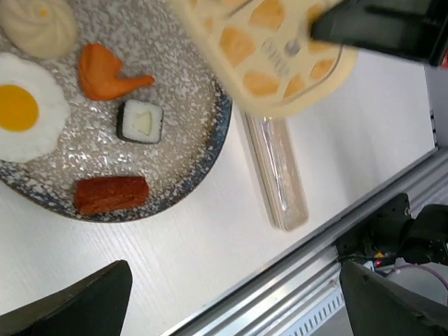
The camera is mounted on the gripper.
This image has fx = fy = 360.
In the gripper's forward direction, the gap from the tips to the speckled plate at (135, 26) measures 0.311 meters.
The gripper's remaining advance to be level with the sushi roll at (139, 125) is 0.226 meters.
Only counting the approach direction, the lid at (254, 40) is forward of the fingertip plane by 0.175 meters.
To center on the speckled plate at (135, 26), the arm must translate left.
